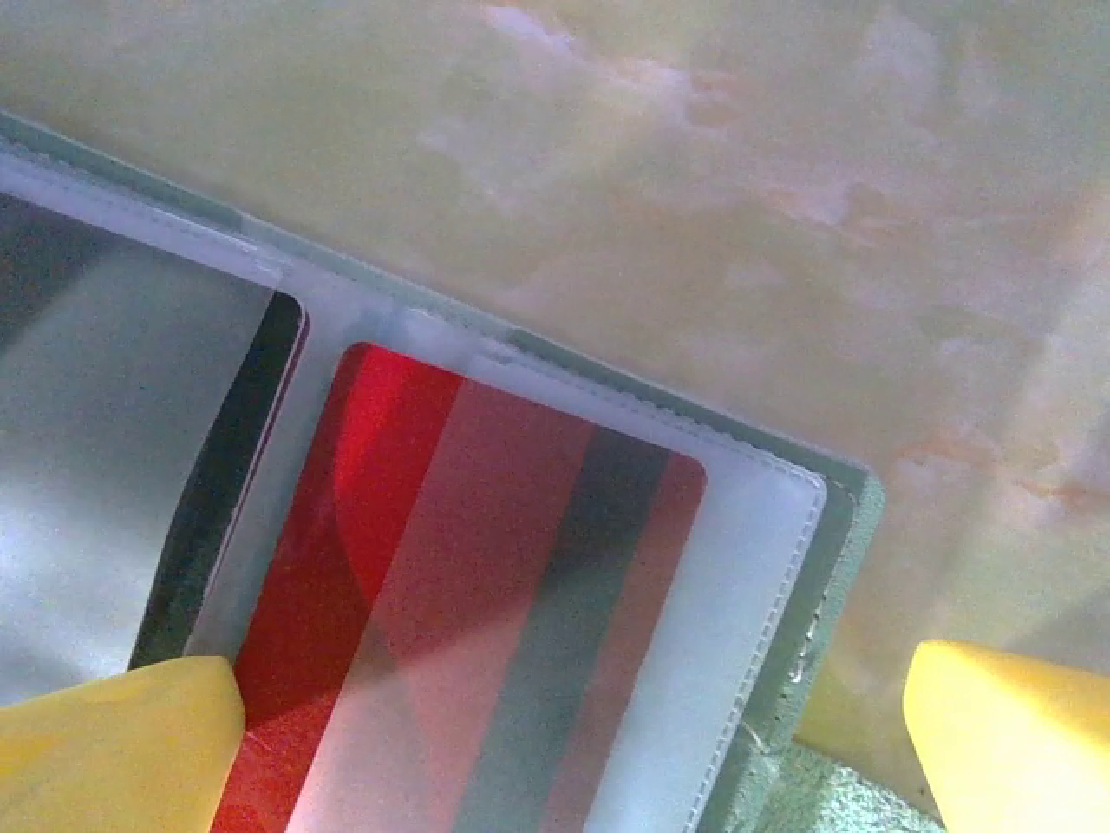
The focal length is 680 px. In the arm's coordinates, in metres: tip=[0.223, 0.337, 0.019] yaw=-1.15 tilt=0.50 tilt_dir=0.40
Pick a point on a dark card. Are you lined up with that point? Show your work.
Dark card: at (122, 469)
Spot straight below the gripper: (572, 676)
Offset right in the picture ≈ -0.062 m
Offset up in the picture ≈ 0.030 m
Picture right, in the arm's axes = (cos(yaw), sin(yaw)) = (cos(-1.15), sin(-1.15)) = (0.408, -0.913)
Picture up, in the arm's axes = (-sin(yaw), cos(yaw)) = (0.913, 0.408)
Move = offset right × picture right + offset up × picture up = -0.062 × (0.408, -0.913) + 0.030 × (0.913, 0.408) = (0.002, 0.069) m
Goal = tip + move = (0.223, 0.337) + (0.002, 0.069) = (0.225, 0.406) m
Distance to move = √(0.002² + 0.069²) = 0.069 m
Lined up (within 0.02 m)? 0.069 ≥ 0.02, so no
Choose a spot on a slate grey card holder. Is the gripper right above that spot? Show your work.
Slate grey card holder: at (836, 575)
Spot straight below the gripper: (572, 676)
Offset right in the picture ≈ 0.041 m
Offset up in the picture ≈ 0.011 m
Picture right, in the arm's axes = (cos(yaw), sin(yaw)) = (cos(-1.15), sin(-1.15)) = (0.408, -0.913)
Picture up, in the arm's axes = (-sin(yaw), cos(yaw)) = (0.913, 0.408)
Move = offset right × picture right + offset up × picture up = 0.041 × (0.408, -0.913) + 0.011 × (0.913, 0.408) = (0.027, -0.033) m
Goal = tip + move = (0.223, 0.337) + (0.027, -0.033) = (0.250, 0.304) m
Distance to move = √(0.027² + (-0.033)²) = 0.043 m
Lined up (within 0.02 m)? 0.043 ≥ 0.02, so no
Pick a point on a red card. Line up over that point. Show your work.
Red card: at (434, 608)
Spot straight below the gripper: (572, 676)
Offset right in the picture ≈ -0.019 m
Offset up in the picture ≈ 0.009 m
Picture right, in the arm's axes = (cos(yaw), sin(yaw)) = (cos(-1.15), sin(-1.15)) = (0.408, -0.913)
Picture up, in the arm's axes = (-sin(yaw), cos(yaw)) = (0.913, 0.408)
Move = offset right × picture right + offset up × picture up = -0.019 × (0.408, -0.913) + 0.009 × (0.913, 0.408) = (0.000, 0.021) m
Goal = tip + move = (0.223, 0.337) + (0.000, 0.021) = (0.223, 0.358) m
Distance to move = √(0.000² + 0.021²) = 0.021 m
Lined up before moving (within 0.02 m)? 0.021 ≥ 0.02, so no
